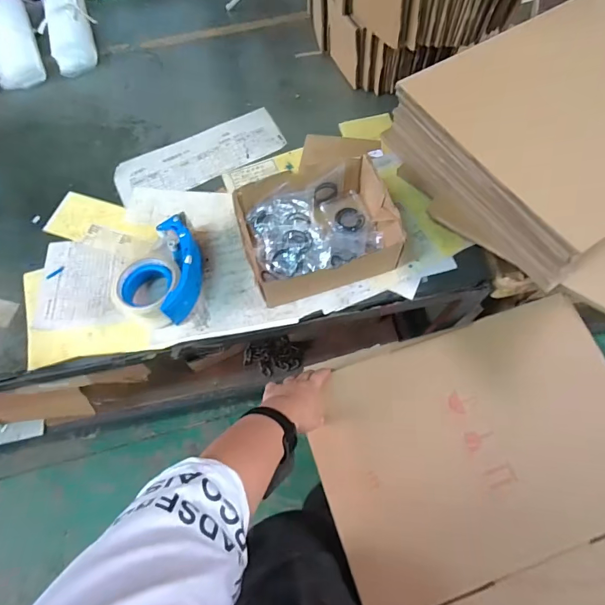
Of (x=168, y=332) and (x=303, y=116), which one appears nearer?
(x=168, y=332)

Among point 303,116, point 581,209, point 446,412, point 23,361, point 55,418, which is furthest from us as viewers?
point 55,418

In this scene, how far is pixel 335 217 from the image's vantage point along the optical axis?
61.8 cm

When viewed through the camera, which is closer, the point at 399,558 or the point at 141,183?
the point at 399,558

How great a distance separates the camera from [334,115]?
27.94 inches

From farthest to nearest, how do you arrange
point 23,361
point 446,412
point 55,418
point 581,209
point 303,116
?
point 55,418 > point 303,116 > point 446,412 > point 23,361 > point 581,209

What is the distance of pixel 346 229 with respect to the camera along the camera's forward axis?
0.599m

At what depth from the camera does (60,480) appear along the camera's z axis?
1315 mm

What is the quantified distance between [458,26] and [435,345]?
0.479 metres

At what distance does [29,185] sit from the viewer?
26.39 inches

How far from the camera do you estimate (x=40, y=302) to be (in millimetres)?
589

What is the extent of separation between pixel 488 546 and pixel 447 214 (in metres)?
0.471

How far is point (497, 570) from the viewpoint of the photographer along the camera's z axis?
56.7 centimetres

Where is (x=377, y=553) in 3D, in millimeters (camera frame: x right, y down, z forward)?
(102, 345, 573)

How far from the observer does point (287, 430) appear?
46.6 cm

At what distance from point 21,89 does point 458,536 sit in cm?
105.7

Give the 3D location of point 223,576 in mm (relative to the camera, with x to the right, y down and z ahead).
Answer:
(-49, 165, 251)

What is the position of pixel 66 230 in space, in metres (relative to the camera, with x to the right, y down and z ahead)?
(-0.380, -0.117, 0.635)

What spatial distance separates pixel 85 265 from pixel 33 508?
109.5cm

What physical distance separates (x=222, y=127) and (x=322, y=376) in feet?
1.527

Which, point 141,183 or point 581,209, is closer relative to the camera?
point 581,209

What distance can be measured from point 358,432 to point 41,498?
1.207 metres

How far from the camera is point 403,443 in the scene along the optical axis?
2.059 feet
